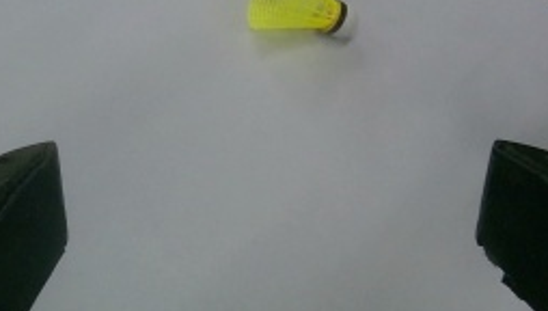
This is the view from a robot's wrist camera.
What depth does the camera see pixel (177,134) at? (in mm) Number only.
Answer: 304
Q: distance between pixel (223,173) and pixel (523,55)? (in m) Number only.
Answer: 0.305
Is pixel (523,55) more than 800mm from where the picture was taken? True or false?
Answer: false
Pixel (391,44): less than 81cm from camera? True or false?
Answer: true
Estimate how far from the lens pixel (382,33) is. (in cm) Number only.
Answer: 39.8
